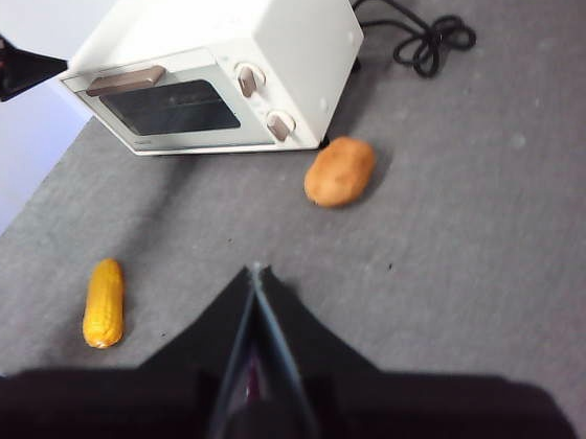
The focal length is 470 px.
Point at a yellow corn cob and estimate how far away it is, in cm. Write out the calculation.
Location: (103, 316)
Opposite edges: (87, 303), (121, 303)
Size in pixels = 121 − 87 = 34 px
Real size ≈ 4.3 cm
Depth = focal length × real size ÷ size in pixels = 470 × 4.3 ÷ 34 = 59.4 cm
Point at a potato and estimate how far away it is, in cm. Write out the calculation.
Location: (340, 171)
Opposite edges: (322, 206), (355, 140)
Size in pixels = √((355 − 322)² + (206 − 140)²) = 74 px
Real size ≈ 8.2 cm
Depth = focal length × real size ÷ size in pixels = 470 × 8.2 ÷ 74 = 52.1 cm
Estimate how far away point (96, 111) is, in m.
0.731
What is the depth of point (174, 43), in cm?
54.2
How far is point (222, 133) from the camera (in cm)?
64.3
